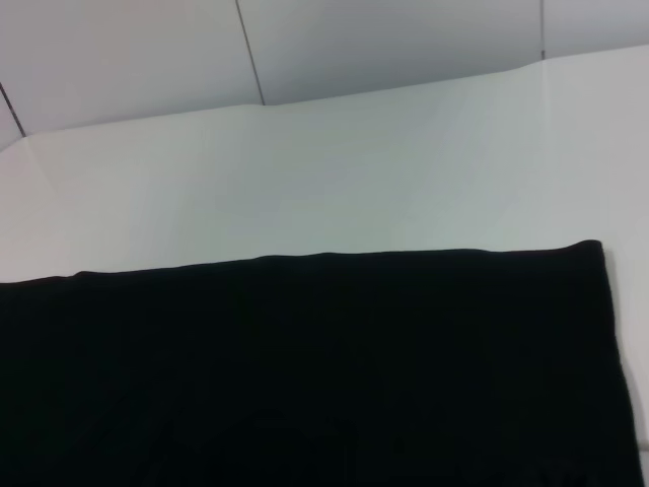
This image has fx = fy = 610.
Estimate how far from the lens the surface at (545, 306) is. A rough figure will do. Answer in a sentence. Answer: Looking through the camera, the surface at (545, 306) is about 15 inches away.
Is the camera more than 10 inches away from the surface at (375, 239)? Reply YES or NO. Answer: YES.
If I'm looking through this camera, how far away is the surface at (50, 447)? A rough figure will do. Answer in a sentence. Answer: The range from the camera to the surface at (50, 447) is 14 inches.
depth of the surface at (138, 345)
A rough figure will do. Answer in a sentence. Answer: Measured from the camera, the surface at (138, 345) is 17 inches away.
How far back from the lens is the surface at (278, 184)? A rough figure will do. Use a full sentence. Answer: The distance from the camera to the surface at (278, 184) comes out to 25 inches.
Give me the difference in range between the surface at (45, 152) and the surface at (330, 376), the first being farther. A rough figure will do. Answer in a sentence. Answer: With the surface at (330, 376) set to zero depth, the surface at (45, 152) sits at 21 inches.
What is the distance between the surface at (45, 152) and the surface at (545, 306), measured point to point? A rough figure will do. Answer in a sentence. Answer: The vector from the surface at (45, 152) to the surface at (545, 306) has a length of 30 inches.
